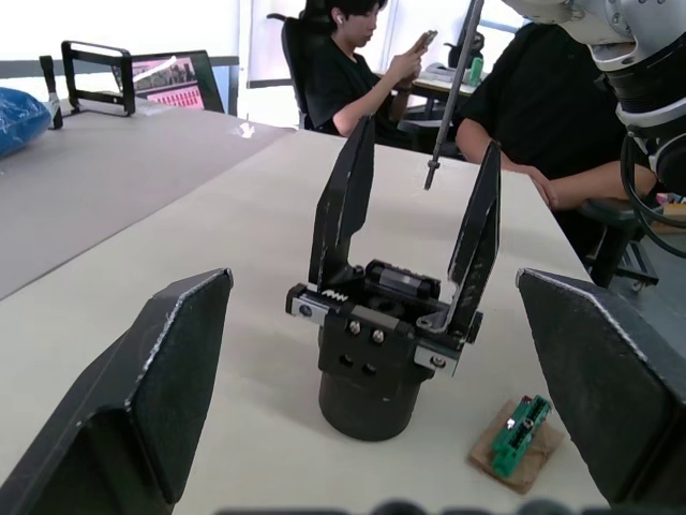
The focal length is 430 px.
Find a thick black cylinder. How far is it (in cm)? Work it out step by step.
Location: (362, 415)
Edge pixels: (319, 404), (411, 411)
Apparent size = √((411 - 319)² + (411 - 404)²) = 92 px
Physical size ≈ 4.3 cm
Distance from the camera = focal length · physical size / apparent size = 430 · 4.3 / 92 = 20.1 cm
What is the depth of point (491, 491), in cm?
18.0
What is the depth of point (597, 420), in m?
0.072
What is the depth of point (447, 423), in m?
0.210
